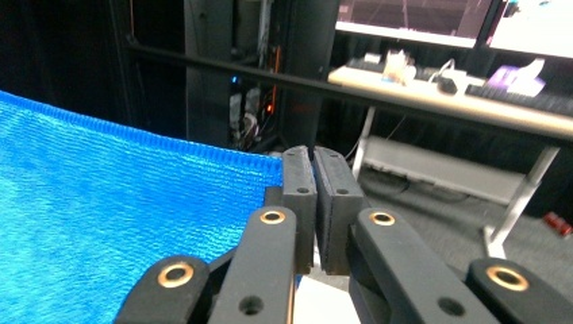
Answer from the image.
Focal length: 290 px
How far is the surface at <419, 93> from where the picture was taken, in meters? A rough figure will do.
Estimated at 0.97 m.

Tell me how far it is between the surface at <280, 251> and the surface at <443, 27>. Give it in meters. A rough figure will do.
Estimated: 1.43 m.

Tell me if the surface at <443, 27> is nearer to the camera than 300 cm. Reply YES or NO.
YES

